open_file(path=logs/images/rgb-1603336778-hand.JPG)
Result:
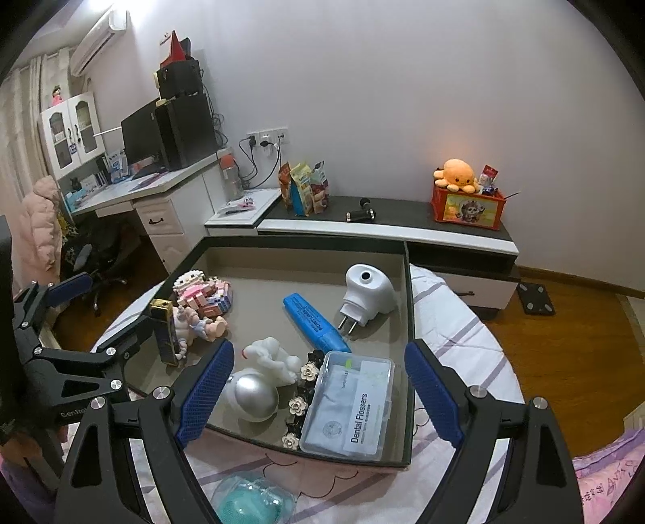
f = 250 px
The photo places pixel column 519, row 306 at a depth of 104.3 centimeters.
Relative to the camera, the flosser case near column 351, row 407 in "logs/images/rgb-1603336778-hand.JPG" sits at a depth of 16.4 centimeters.
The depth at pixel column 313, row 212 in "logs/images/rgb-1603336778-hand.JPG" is 114.0 centimeters.
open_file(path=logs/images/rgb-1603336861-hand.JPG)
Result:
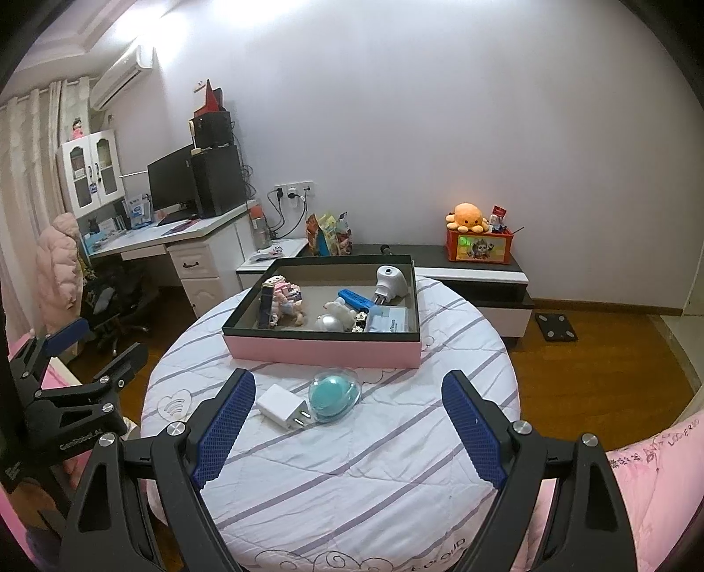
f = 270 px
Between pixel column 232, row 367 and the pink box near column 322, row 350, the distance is 14.6 centimeters.
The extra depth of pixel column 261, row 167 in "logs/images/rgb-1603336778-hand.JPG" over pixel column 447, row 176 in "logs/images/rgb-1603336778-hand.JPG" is 38.9 centimeters.
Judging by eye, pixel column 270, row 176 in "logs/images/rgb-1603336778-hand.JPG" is 130.4 centimeters from the camera.
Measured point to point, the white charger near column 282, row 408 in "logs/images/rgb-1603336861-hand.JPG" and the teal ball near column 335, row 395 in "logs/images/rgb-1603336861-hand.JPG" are 6.3 centimeters apart.
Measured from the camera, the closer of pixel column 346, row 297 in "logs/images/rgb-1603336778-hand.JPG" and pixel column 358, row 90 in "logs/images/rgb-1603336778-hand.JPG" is pixel column 346, row 297 in "logs/images/rgb-1603336778-hand.JPG".
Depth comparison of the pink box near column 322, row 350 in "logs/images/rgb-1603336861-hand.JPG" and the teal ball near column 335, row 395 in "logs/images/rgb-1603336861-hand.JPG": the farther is the pink box.
